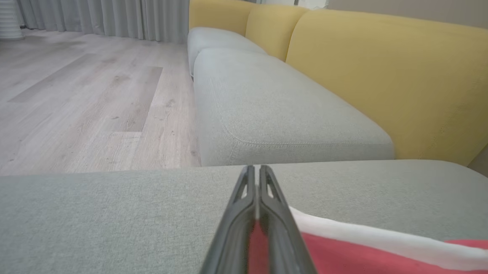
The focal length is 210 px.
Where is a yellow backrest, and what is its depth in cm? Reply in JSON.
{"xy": [428, 75], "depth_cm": 58.1}
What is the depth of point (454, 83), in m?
0.525
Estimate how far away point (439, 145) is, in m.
0.593
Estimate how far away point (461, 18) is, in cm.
73.9
